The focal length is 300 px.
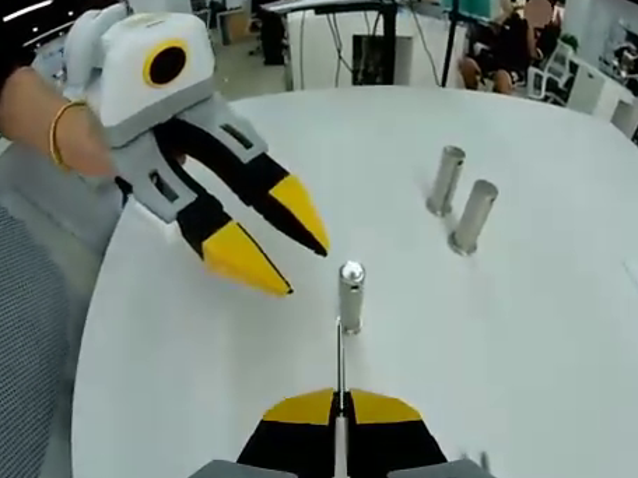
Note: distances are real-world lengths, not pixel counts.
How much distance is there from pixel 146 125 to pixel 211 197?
0.200ft

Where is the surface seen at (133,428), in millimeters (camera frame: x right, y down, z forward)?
(-130, 128, 143)

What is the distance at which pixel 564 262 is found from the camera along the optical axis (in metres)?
0.213

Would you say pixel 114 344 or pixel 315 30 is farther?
pixel 315 30

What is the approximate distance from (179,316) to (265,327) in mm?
70

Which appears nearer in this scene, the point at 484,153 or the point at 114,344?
the point at 114,344

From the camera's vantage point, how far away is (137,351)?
7.20 inches

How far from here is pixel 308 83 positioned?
1.816m

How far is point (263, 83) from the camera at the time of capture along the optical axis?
8.401 feet

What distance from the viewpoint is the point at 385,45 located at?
0.674 metres

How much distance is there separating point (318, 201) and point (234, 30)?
474.4cm

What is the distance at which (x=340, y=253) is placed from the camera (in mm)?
234

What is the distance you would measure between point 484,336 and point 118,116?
263mm

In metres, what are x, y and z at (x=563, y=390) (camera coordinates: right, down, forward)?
(0.179, 0.107, 0.139)

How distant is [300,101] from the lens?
44.5 cm

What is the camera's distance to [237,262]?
138 mm

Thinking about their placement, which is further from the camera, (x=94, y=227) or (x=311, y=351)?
(x=94, y=227)

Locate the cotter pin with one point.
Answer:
[339, 358]
